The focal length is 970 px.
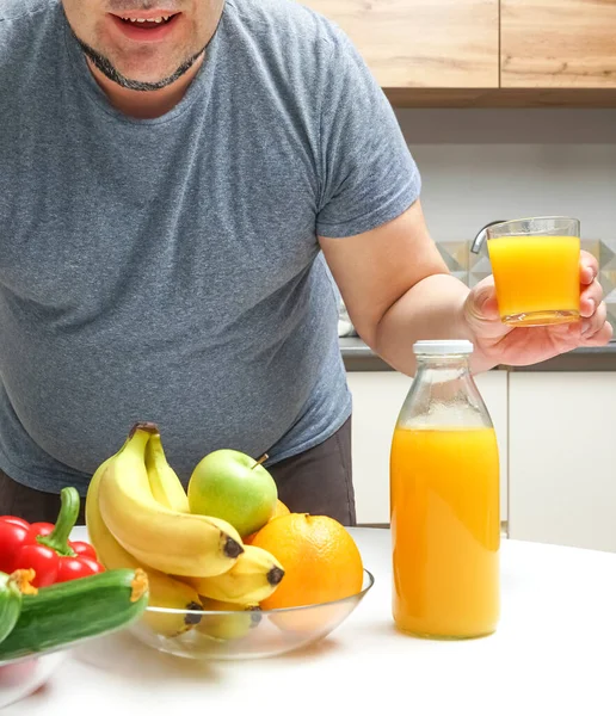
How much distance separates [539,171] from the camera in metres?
3.05

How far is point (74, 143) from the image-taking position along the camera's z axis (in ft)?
3.89

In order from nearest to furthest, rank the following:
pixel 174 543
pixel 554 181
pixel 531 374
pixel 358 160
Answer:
1. pixel 174 543
2. pixel 358 160
3. pixel 531 374
4. pixel 554 181

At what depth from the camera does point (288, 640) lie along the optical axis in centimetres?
67

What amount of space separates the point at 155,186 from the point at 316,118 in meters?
0.21

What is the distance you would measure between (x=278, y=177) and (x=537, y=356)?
0.38 meters

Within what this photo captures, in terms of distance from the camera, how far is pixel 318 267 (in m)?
1.43

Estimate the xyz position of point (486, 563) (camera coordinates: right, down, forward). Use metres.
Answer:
(0.14, 0.16, 0.74)

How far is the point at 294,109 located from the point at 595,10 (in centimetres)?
184

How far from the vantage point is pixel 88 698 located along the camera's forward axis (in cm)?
63

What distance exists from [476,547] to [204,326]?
59 centimetres

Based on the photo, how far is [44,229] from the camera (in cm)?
118

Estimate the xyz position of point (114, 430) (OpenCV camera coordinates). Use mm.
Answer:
(-254, 94, 1272)

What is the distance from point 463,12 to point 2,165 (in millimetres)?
1814

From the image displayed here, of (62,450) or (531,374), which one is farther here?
(531,374)

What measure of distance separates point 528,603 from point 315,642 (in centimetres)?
21

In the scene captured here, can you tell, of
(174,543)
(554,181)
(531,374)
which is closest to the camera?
(174,543)

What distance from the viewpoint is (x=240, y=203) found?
1.20 m

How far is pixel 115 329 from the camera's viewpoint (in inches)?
47.8

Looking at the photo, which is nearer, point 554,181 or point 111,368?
point 111,368

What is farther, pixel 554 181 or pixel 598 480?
pixel 554 181

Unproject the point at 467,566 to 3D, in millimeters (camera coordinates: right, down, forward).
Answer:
(120, 157, 732)

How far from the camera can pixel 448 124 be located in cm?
303
